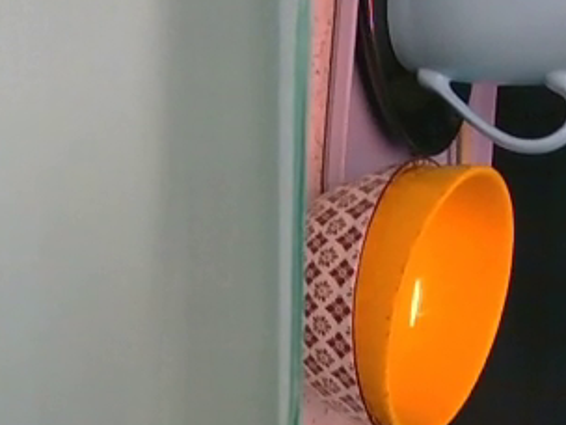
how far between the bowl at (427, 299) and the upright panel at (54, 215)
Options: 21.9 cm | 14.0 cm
21.9 cm
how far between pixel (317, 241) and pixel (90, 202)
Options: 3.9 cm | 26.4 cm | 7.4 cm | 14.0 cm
14.0 cm
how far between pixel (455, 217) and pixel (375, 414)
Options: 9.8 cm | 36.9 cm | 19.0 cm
9.8 cm
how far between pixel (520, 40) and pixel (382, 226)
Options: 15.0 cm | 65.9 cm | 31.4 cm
15.0 cm
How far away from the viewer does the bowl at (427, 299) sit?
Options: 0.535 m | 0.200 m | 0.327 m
0.327 m
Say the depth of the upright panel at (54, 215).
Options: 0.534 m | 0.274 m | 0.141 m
0.141 m
